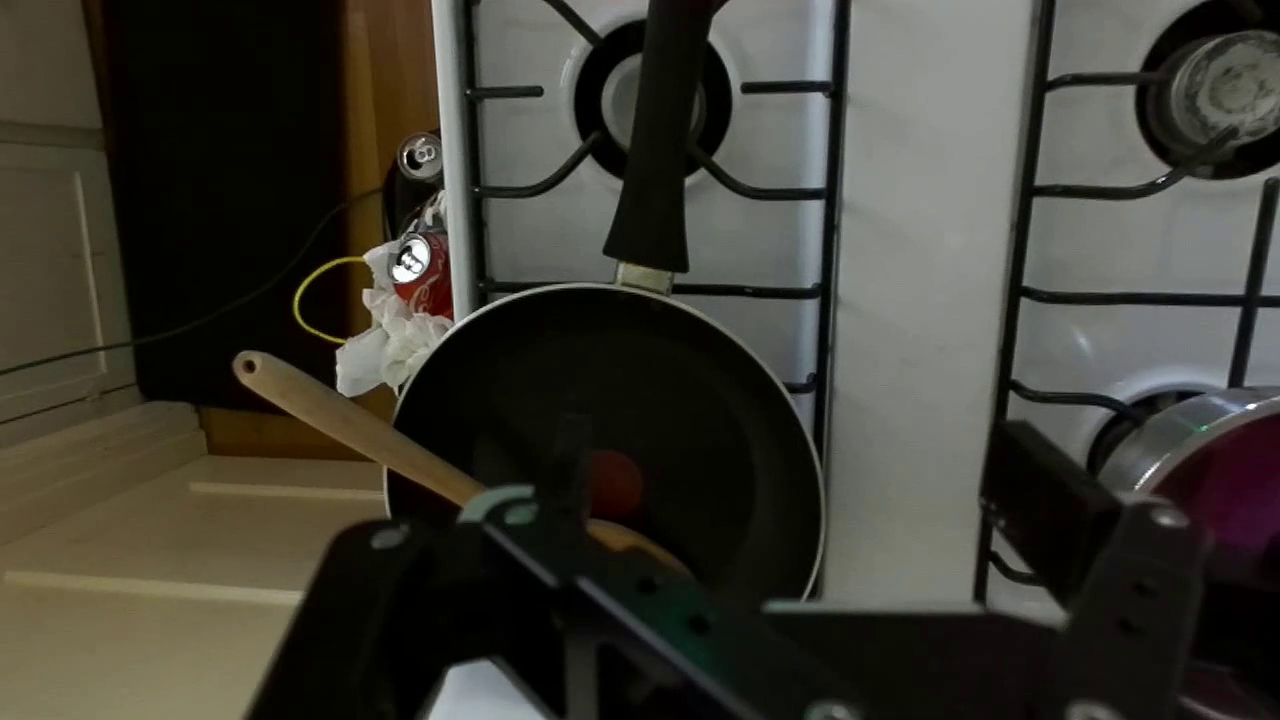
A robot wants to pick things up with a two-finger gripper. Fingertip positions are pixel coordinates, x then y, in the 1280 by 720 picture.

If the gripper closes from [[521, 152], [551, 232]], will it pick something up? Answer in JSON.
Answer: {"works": true}

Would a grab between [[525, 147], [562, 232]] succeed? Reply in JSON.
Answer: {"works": true}

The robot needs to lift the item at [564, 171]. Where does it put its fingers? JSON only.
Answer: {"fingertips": [[542, 167], [559, 211]]}

